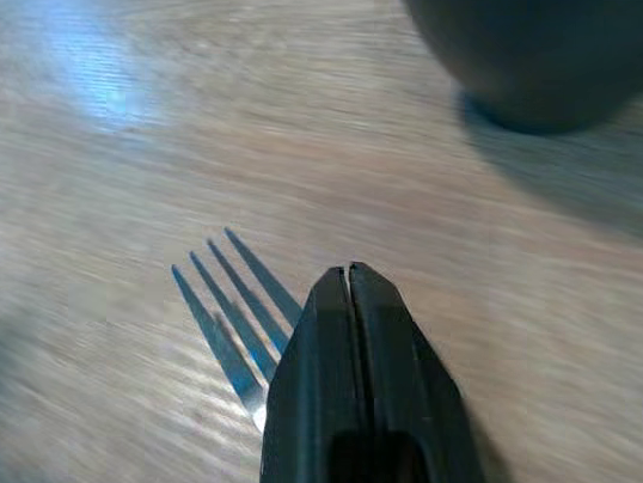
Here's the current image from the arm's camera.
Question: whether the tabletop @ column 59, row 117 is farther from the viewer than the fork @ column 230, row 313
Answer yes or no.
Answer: yes

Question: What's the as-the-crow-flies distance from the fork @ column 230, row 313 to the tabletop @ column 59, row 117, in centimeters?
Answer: 11.6

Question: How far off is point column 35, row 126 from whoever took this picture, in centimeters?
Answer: 17.3

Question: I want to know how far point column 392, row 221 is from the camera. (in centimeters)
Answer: 11.7

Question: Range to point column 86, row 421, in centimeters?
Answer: 10.6

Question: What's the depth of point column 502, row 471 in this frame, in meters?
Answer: 0.084

